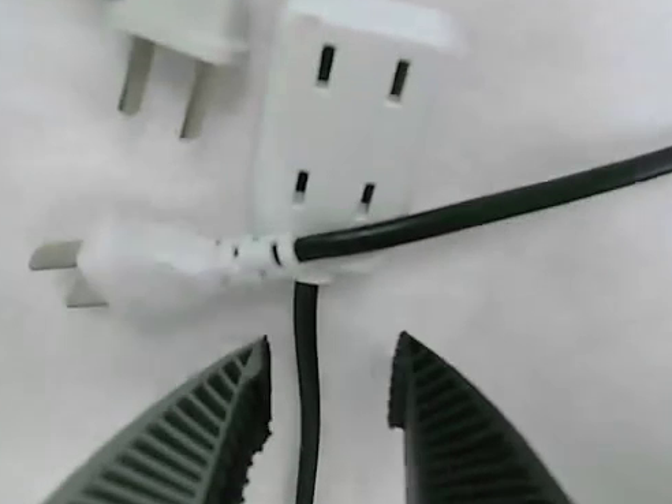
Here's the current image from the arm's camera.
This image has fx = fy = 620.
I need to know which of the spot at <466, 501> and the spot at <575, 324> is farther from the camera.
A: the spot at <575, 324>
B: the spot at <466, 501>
A
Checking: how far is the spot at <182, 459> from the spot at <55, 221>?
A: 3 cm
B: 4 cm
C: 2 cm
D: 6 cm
D
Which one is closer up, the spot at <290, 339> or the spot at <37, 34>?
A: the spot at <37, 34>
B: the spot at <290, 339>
A
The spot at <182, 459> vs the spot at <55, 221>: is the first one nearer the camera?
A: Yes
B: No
A
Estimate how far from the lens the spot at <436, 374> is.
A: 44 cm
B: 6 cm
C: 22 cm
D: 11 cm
D
